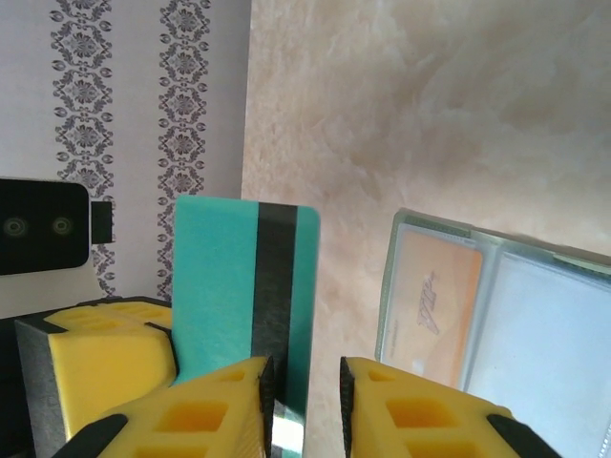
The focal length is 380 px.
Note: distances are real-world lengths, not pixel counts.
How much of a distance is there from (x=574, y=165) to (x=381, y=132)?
0.129 m

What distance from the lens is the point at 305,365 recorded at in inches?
3.59

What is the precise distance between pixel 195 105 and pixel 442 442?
59.7 centimetres

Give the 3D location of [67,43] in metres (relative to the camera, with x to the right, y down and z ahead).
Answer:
(-0.313, -0.249, 0.487)

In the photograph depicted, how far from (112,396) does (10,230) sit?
0.317 feet

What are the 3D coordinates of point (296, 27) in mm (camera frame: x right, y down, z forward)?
(-9, -205, 372)

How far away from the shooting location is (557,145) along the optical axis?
15.4cm

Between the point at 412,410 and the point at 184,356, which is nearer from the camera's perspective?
the point at 412,410

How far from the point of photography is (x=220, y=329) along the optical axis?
0.106m

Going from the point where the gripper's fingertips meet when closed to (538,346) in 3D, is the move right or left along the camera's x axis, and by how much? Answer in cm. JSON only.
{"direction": "right", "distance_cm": 9.6}

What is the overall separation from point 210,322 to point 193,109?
53.4 centimetres

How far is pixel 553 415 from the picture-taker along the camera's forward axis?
149mm

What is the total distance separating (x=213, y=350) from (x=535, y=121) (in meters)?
0.160

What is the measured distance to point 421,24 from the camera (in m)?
0.221

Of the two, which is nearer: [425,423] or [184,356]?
[425,423]

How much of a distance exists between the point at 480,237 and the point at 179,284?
143 mm

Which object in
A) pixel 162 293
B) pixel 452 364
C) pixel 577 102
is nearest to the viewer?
pixel 577 102

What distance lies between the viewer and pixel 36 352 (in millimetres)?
121

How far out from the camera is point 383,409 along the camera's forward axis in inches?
2.57

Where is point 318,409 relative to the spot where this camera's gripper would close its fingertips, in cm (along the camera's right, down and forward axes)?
(1.1, 12.6, 24.9)

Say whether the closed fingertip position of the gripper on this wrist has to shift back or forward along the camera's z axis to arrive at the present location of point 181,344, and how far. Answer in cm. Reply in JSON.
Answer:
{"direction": "forward", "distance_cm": 2.3}

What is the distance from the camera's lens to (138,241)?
1.912ft

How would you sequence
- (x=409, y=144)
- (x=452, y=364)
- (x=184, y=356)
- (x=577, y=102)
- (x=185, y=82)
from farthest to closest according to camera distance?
(x=185, y=82)
(x=409, y=144)
(x=452, y=364)
(x=577, y=102)
(x=184, y=356)

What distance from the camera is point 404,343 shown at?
231 millimetres

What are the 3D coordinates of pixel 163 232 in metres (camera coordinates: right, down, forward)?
(-0.226, -0.001, 0.596)

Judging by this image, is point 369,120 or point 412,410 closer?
point 412,410

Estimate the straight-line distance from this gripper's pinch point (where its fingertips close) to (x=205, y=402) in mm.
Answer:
30
